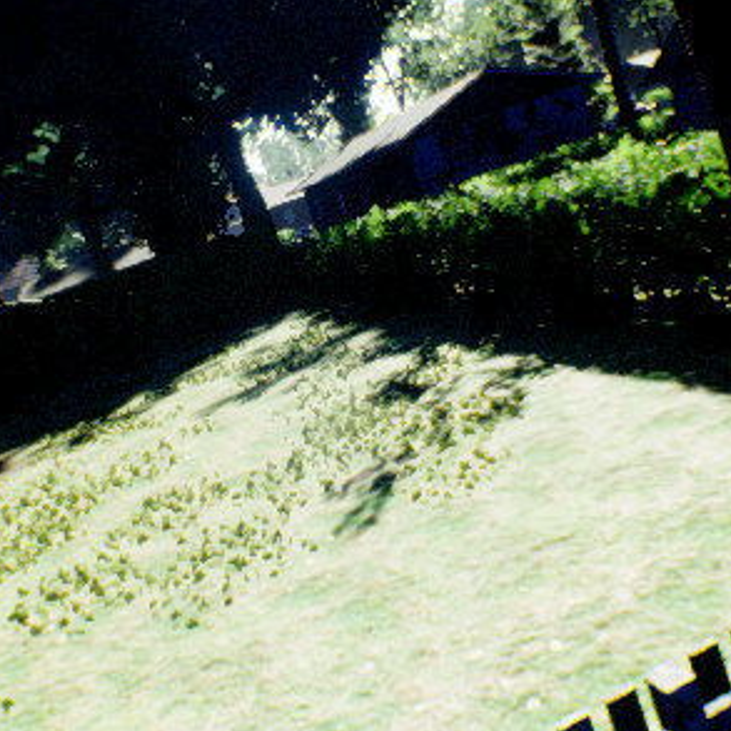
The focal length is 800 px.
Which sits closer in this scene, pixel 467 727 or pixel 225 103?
pixel 467 727

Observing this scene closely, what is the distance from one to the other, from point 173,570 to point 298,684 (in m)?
3.13

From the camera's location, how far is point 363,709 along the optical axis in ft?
18.3

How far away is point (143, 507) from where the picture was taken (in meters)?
11.4

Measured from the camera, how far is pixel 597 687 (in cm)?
512

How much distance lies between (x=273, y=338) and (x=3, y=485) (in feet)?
29.6

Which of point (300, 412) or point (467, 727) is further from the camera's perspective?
point (300, 412)

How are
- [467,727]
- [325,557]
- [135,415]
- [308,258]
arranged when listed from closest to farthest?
[467,727] < [325,557] < [135,415] < [308,258]

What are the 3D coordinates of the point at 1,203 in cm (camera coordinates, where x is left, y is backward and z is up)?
(3410, -7035, 1519)

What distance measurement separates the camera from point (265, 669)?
6.40 metres

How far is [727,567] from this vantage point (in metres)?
5.84

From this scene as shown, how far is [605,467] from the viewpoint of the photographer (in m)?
7.90

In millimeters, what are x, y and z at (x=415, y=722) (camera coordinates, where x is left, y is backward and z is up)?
(-275, -5310, -2180)

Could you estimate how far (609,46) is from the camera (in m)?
41.1

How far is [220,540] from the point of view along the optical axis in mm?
9110

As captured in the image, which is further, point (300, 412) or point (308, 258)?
point (308, 258)

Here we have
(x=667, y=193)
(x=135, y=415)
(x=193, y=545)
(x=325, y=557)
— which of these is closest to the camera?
(x=325, y=557)

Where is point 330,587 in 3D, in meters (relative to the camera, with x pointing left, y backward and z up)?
(0.35, -7.35, -1.92)

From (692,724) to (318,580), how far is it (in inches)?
192

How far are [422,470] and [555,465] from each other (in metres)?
1.61

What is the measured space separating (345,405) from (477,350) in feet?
8.09

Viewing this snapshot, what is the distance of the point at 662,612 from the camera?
5.60m

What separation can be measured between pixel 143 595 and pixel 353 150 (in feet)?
147
